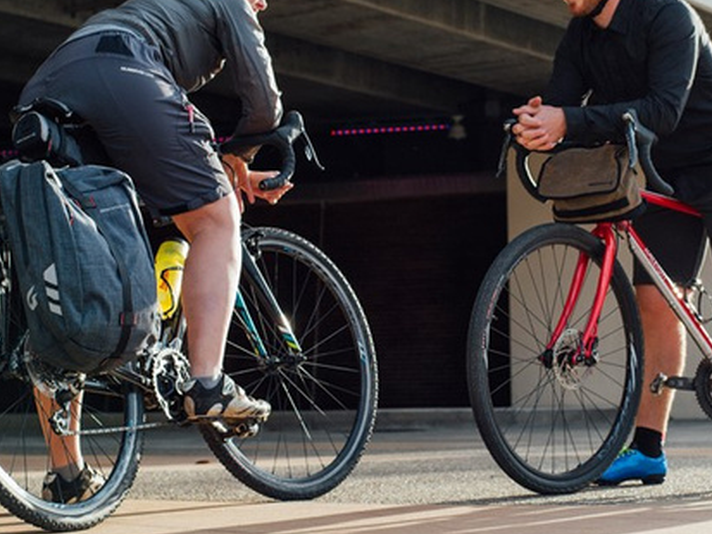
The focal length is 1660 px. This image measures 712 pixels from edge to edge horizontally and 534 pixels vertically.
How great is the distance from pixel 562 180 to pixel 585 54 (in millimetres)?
533

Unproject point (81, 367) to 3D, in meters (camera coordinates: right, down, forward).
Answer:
(-0.61, 0.22, 3.73)

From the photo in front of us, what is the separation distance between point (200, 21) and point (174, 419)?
1069 mm

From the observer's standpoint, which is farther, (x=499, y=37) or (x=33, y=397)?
(x=499, y=37)

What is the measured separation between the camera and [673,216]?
5.62 m

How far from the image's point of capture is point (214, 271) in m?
4.38

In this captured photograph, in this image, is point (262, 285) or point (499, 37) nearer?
point (262, 285)

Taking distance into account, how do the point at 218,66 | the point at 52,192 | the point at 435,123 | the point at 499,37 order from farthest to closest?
the point at 435,123, the point at 499,37, the point at 218,66, the point at 52,192

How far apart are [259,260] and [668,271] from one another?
1.44 metres

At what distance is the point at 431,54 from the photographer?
1833cm

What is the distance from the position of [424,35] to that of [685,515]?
43.3ft

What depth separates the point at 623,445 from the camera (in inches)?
211

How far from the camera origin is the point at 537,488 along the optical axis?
5.03 meters

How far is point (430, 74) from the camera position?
21.8 metres

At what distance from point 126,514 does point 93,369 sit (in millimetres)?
954

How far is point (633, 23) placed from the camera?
535cm

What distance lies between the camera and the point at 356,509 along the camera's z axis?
473 cm

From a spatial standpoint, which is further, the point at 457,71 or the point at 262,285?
the point at 457,71

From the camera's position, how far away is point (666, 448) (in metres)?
8.61

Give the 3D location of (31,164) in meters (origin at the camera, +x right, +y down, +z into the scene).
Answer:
(-0.73, -0.23, 3.76)

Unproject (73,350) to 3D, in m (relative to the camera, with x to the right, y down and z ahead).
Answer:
(-0.62, 0.18, 3.67)

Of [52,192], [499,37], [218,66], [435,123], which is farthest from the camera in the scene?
[435,123]

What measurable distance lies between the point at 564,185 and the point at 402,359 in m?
20.1
